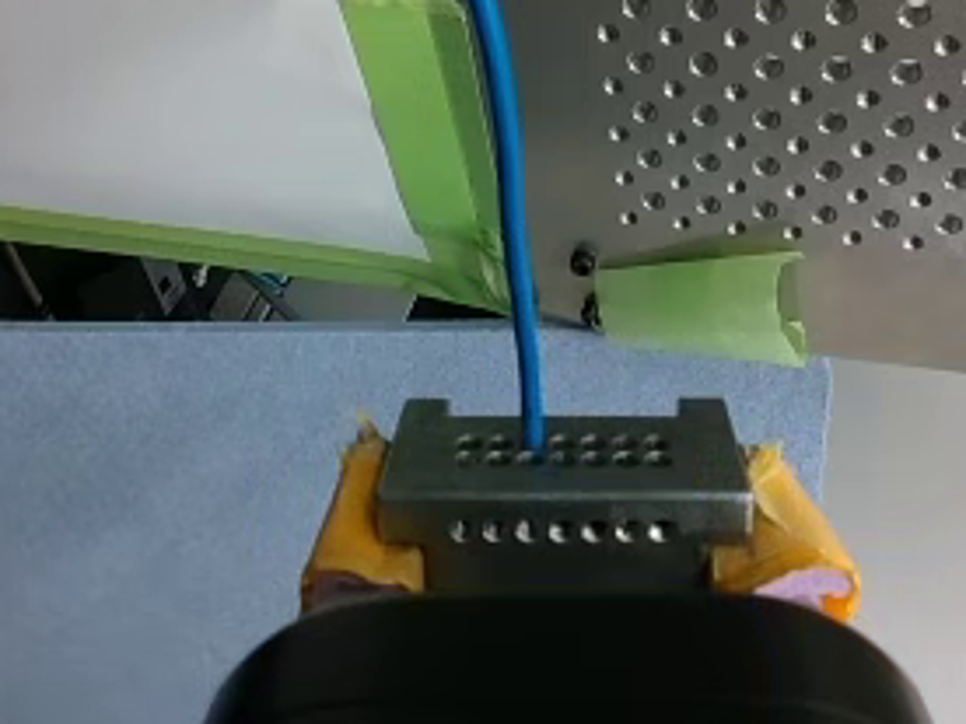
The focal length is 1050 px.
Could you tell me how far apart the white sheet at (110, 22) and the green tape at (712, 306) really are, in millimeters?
252 millimeters
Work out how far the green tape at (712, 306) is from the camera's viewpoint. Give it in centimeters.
40.0 centimeters
